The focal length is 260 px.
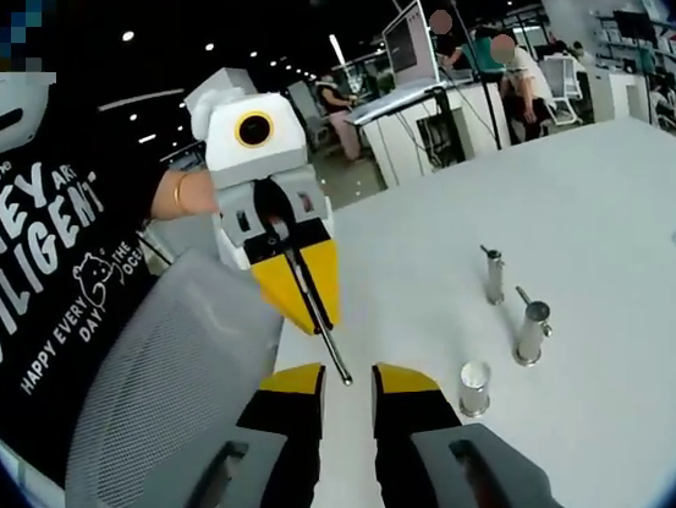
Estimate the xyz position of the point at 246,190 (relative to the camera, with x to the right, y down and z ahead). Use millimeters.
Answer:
(-69, -48, 184)

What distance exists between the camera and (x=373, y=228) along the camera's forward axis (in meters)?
0.448

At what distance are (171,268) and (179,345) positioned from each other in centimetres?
10.2

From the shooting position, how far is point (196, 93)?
136.43 inches

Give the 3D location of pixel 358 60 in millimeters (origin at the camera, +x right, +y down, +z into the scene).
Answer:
(430, -3879, 4146)

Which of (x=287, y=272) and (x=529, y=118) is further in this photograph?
(x=529, y=118)

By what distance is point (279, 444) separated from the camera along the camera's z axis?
0.054 meters

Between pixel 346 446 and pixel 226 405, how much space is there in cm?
14.9

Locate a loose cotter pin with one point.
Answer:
(334,350)

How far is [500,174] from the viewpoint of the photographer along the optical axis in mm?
410

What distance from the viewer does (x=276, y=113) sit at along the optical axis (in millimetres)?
156

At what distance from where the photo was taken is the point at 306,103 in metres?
4.521

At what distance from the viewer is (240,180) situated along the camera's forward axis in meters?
0.184

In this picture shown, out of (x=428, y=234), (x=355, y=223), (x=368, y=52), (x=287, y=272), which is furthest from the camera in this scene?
(x=368, y=52)

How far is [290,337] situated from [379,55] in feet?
18.239

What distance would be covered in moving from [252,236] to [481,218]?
1.068 ft

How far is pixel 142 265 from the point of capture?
265 millimetres

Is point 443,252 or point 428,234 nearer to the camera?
point 443,252
